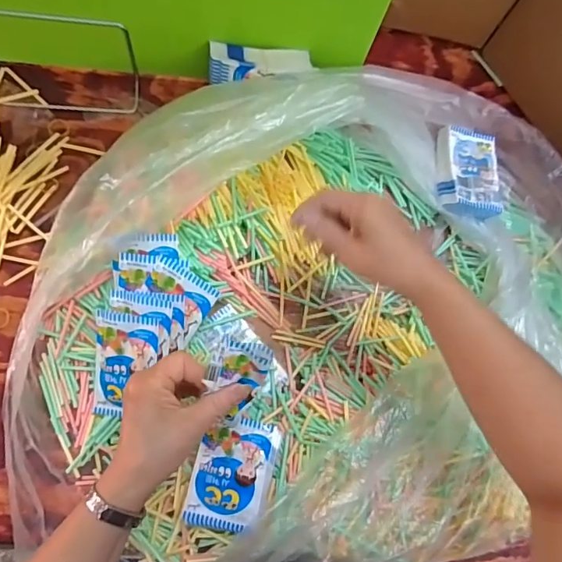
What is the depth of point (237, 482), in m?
0.439
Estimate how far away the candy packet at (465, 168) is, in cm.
54.7
